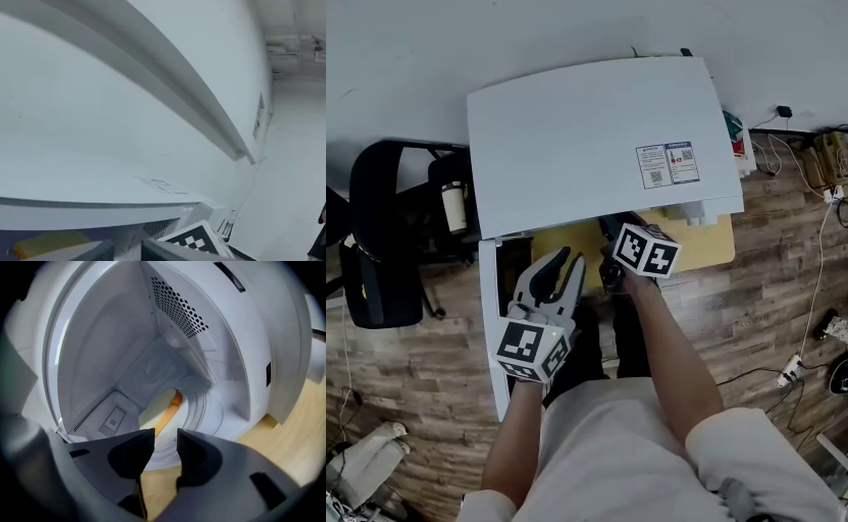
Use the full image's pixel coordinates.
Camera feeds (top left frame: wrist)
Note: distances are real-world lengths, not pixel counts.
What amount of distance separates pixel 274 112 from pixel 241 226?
203.8cm

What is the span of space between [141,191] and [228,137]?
169.0 centimetres

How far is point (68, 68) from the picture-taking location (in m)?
0.493

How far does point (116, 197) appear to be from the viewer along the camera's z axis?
15.0 centimetres

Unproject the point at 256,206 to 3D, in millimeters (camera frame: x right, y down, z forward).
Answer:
(1542, 1122, 2272)

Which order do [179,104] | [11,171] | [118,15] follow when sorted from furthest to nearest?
[179,104] > [118,15] > [11,171]

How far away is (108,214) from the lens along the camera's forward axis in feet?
0.446

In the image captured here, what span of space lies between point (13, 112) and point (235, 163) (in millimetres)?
2286

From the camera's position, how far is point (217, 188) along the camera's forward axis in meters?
1.740

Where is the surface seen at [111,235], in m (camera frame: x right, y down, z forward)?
(-0.113, 0.243, 0.308)

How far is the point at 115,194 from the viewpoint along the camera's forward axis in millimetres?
158

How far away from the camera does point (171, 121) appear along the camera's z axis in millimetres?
965

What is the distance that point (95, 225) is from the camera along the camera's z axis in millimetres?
126

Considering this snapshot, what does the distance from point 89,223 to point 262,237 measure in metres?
2.894

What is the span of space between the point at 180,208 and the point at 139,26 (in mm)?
648

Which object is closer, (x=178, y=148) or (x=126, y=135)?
(x=126, y=135)

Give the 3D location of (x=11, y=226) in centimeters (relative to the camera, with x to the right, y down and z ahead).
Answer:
(-10.8, 6.6, 6.9)

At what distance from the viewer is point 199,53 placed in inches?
32.29

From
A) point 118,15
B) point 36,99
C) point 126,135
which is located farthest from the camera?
point 126,135

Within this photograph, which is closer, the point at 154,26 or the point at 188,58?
the point at 154,26

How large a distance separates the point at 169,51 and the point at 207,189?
4.216ft

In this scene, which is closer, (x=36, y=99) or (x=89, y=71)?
(x=36, y=99)

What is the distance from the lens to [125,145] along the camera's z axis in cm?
70.9
